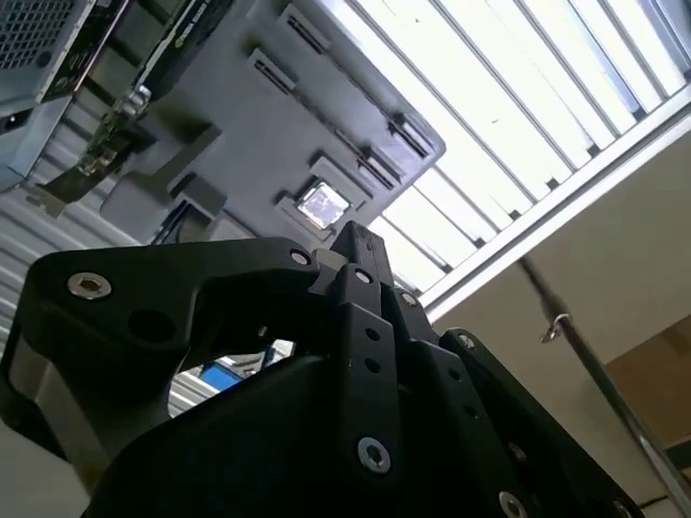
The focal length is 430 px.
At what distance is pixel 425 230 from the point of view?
1.285 ft

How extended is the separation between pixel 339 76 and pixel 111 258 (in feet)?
0.897

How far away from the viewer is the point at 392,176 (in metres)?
0.336

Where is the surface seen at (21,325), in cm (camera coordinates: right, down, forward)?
(-5.4, 1.1, 7.0)

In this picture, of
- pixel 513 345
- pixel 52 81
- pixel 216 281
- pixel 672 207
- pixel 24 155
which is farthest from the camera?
pixel 513 345

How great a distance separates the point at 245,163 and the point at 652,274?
4.611 ft

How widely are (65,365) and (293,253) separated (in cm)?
5.9

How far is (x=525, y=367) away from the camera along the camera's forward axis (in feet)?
5.123

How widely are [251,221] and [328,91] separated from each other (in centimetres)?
13.1

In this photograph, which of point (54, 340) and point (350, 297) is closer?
point (54, 340)

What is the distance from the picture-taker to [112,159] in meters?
0.300

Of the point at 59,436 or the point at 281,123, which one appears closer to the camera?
the point at 59,436

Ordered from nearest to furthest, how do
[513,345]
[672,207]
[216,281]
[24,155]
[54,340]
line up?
[54,340] → [216,281] → [24,155] → [672,207] → [513,345]

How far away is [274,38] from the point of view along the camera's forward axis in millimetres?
302

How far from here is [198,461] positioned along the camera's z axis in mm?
57

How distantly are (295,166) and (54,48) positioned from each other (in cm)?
17.4

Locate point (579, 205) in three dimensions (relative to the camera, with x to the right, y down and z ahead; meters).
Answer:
(0.207, -0.047, 0.375)

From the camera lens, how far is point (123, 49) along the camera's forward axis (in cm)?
31.5

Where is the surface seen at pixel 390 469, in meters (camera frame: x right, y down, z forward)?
(0.007, 0.031, 0.062)

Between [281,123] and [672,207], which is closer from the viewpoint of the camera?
[281,123]

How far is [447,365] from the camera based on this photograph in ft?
0.302

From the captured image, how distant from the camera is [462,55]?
314mm

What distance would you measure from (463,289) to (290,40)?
27.3 cm
